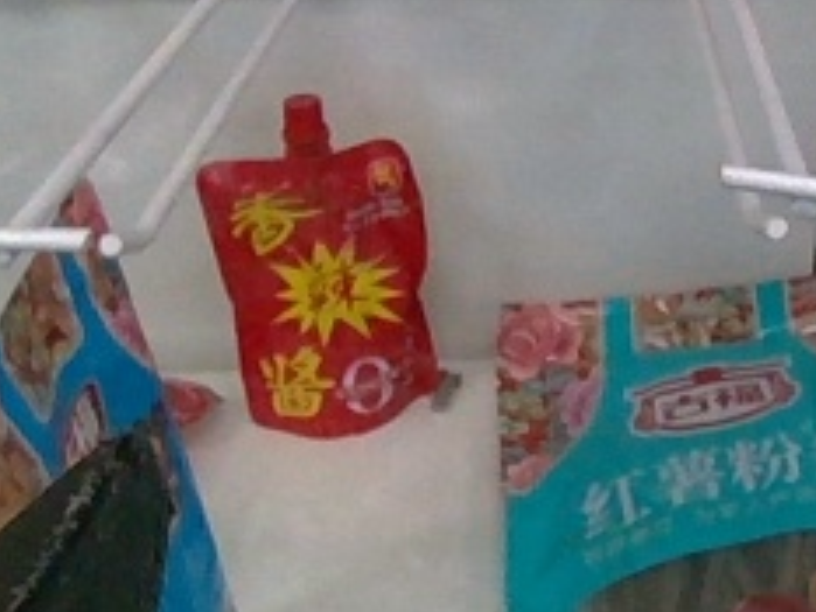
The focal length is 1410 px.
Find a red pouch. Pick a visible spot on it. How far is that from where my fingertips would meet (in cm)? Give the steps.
Where the fingertips would meet: pixel (729, 498), depth ≈ 10.0 cm
Red pouch: pixel (316, 229), depth ≈ 63.1 cm
Forward = object depth - fingertip depth = 63.1 - 10.0 = 53.1 cm
Right of the fingertips ≈ -13.8 cm
Down from the fingertips ≈ -0.1 cm
Straight-line distance = √(forward² + right² + down²) = √(53.1² + (-13.8)² + (-0.1)²) = 54.9 cm
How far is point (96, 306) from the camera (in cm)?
43.2
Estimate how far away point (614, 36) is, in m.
0.647
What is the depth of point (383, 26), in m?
0.634
